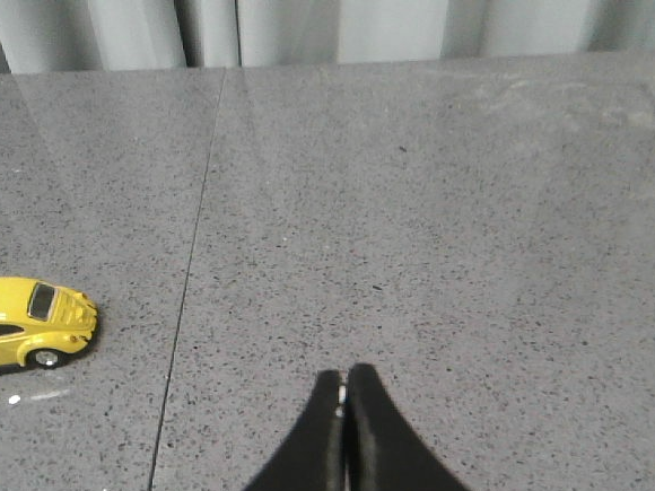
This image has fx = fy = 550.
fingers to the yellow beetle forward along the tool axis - 7 in.
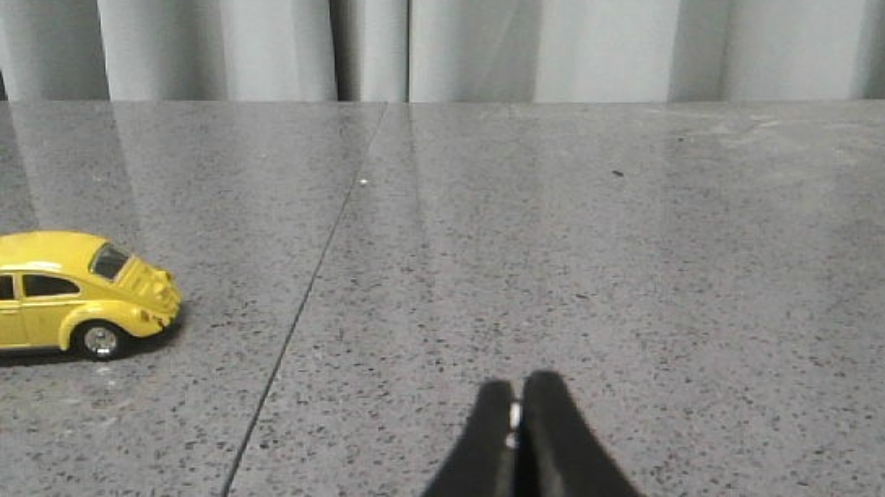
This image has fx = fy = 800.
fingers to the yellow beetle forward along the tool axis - 7 in.
